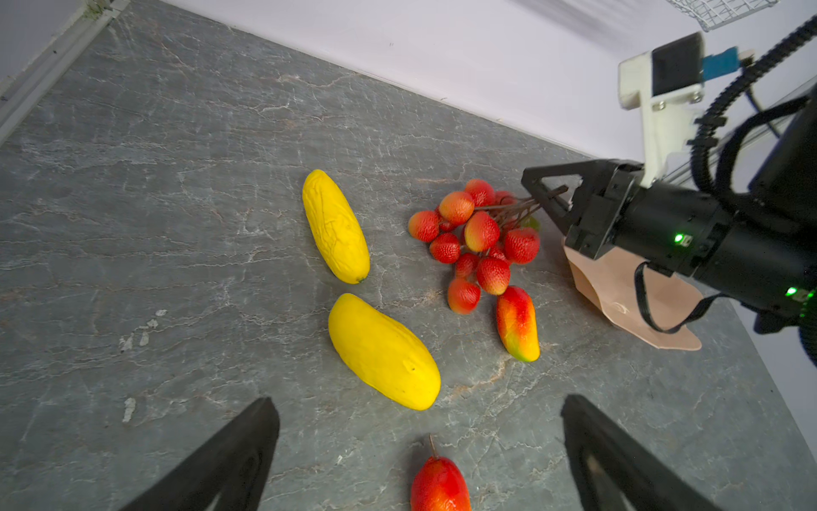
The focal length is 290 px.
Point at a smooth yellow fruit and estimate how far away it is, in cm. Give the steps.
Position in the image: (378, 346)
Endpoints: (329, 317), (439, 390)
Size in the image = √((439 - 329)² + (390 - 317)²) = 132 px
True size ≈ 11.7 cm
Distance from the camera = focal length × true size / size in the image = 290 × 11.7 / 132 = 25.7 cm
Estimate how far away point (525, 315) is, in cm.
33.3
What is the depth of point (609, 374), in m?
0.391
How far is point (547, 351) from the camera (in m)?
0.372
